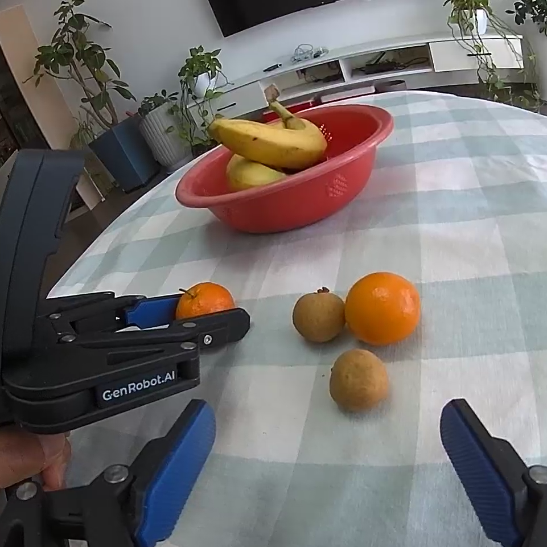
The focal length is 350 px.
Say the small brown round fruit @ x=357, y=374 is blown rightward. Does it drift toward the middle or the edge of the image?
the edge

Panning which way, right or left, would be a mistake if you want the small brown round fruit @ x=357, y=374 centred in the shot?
left

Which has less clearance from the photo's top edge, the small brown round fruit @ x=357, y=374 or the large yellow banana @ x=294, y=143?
the large yellow banana

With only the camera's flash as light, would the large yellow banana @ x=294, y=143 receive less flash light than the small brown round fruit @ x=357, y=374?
yes

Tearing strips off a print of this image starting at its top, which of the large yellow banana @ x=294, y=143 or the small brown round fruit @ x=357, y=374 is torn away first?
the large yellow banana

